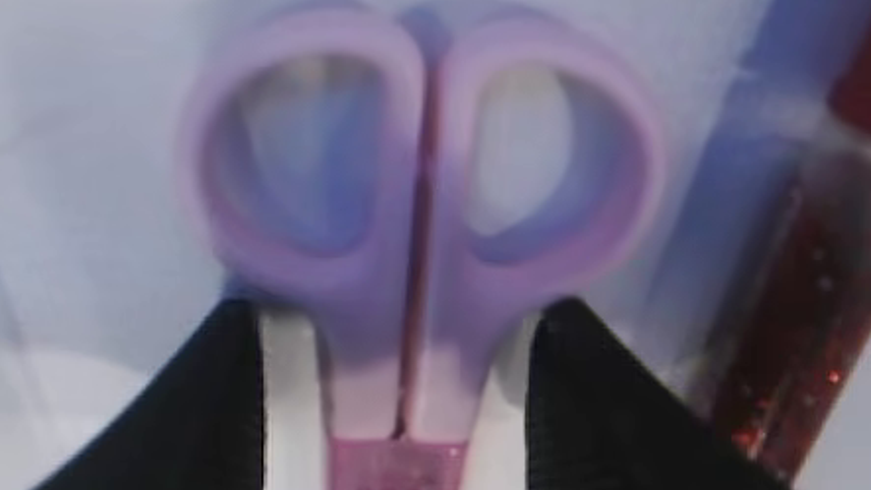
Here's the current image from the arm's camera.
Question: To avoid crossing, the arm entering from the image's right edge should take which object, the red glitter glue tube at (870, 223) or the scissors at (407, 183)?
a: the red glitter glue tube
b: the scissors
Answer: a

Question: A crop window is centered on the scissors at (407, 183). To re-center it on the red glitter glue tube at (870, 223), which way should it slide, right or left?
a: right
b: left
Answer: a

